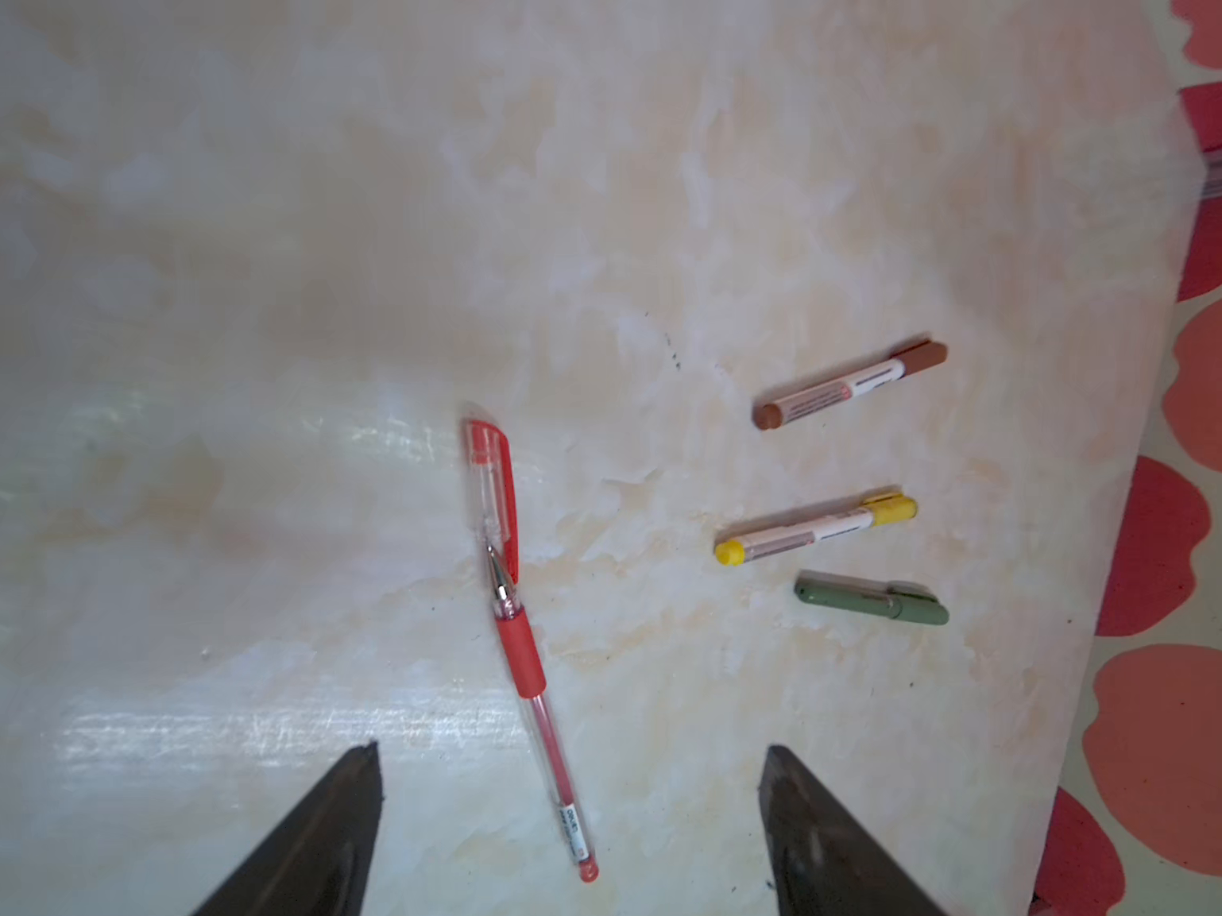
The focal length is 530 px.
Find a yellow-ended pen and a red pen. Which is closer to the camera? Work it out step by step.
Yellow-ended pen: pixel (891, 508), depth ≈ 28.2 cm
Red pen: pixel (488, 448), depth ≈ 17.0 cm
Comparison: 17.0 < 28.2
Closer to the camera: red pen
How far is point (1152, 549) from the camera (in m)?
0.545
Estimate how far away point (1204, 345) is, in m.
0.546
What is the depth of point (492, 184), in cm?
16.2
